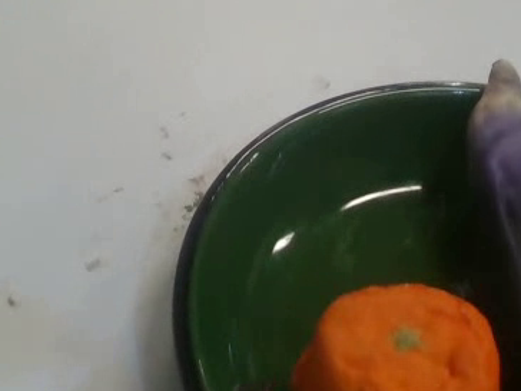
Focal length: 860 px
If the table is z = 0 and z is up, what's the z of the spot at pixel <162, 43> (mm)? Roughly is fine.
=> 0 mm
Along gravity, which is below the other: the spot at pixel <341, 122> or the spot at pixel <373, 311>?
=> the spot at pixel <341, 122>
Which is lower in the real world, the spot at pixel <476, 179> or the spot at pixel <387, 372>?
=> the spot at pixel <476, 179>
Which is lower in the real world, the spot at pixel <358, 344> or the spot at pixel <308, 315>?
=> the spot at pixel <308, 315>
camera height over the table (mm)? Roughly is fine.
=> 250 mm
